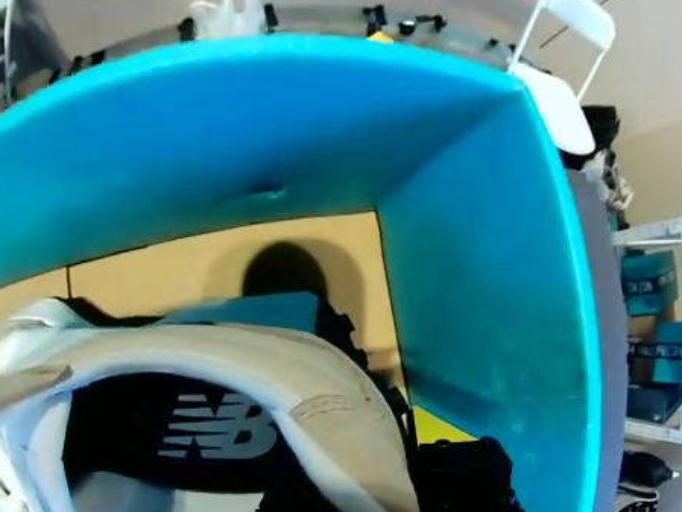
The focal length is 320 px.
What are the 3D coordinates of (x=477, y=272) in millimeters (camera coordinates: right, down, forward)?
(52, 6, 115)

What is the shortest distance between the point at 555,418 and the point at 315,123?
0.12m

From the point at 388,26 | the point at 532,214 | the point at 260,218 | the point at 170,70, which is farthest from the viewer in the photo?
the point at 388,26

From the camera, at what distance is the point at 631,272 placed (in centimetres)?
82.9

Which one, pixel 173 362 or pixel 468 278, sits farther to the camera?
pixel 468 278

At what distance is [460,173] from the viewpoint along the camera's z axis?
11.7 centimetres

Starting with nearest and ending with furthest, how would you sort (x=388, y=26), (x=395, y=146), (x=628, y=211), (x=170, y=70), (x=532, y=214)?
(x=170, y=70) < (x=532, y=214) < (x=395, y=146) < (x=388, y=26) < (x=628, y=211)

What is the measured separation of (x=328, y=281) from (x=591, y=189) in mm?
343

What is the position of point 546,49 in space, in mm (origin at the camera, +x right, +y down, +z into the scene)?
(1110, -1272, 1299)

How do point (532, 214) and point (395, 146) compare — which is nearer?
point (532, 214)

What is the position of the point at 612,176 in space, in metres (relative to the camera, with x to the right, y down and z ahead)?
(1.323, -0.452, 1.140)

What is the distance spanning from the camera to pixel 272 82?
0.235 ft

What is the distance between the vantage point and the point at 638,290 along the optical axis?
79.8 cm

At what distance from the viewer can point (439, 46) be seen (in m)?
1.34

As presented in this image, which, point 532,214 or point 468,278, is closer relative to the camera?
point 532,214

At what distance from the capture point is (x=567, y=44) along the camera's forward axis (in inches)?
46.23

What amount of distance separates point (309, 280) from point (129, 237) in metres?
0.11

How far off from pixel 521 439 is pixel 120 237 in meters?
0.21

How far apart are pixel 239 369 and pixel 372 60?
0.262 feet

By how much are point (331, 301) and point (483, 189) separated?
11.4 cm

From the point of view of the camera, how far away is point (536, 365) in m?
0.09

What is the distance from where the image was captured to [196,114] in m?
0.08

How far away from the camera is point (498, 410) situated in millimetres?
107
